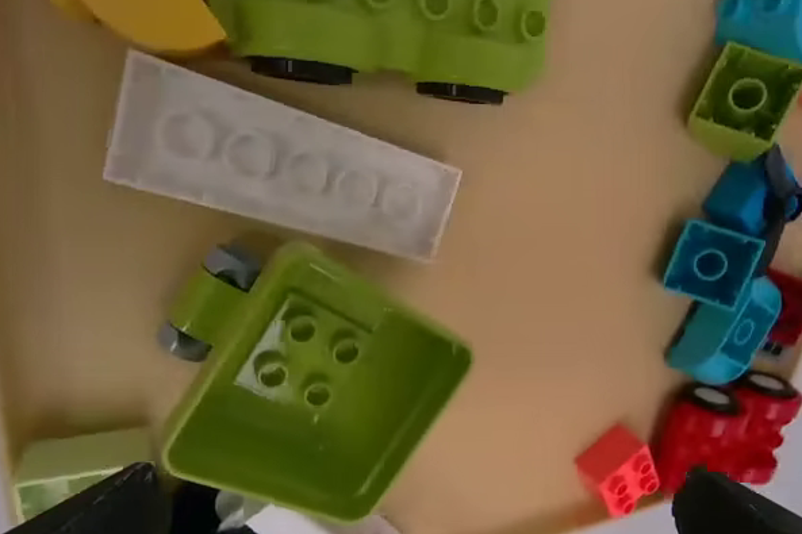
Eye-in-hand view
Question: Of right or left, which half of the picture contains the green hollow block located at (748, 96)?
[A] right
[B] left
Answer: A

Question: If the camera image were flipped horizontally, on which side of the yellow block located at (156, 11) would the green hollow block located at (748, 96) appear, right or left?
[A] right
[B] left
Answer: B

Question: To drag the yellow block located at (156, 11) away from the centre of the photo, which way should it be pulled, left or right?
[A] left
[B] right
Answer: A

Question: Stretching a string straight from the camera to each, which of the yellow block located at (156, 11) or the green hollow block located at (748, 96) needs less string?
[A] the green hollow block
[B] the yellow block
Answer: B

